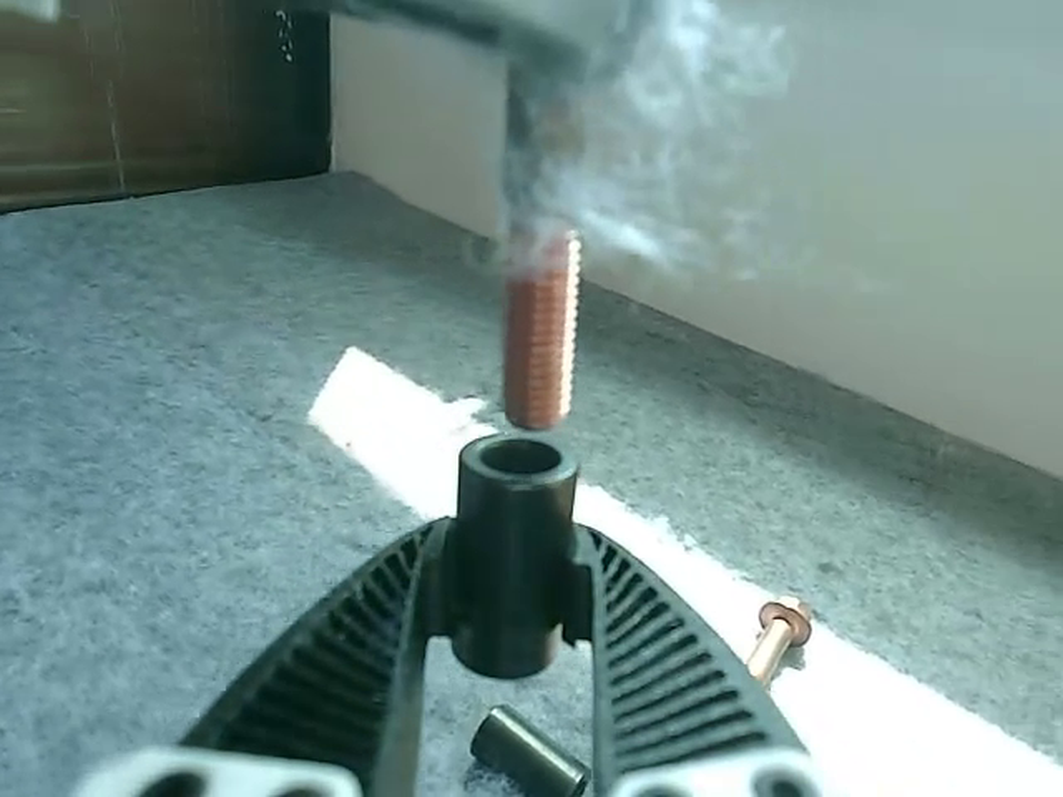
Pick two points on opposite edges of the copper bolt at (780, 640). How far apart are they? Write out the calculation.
Real size ≈ 3.1 cm
Edge pixels: (771, 677), (791, 596)
Apparent size = √((791 − 771)² + (677 − 596)²) = 83 px
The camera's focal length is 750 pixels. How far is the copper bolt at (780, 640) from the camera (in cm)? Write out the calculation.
Depth = focal length × real size ÷ apparent size = 750 × 3.1 ÷ 83 = 28.0 cm
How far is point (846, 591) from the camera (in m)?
0.316
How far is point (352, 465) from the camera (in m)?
0.348
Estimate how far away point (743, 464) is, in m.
0.388
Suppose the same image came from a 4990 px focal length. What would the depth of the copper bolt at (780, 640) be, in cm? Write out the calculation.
Depth = focal length × real size ÷ apparent size = 4990 × 3.1 ÷ 83 = 186.4 cm
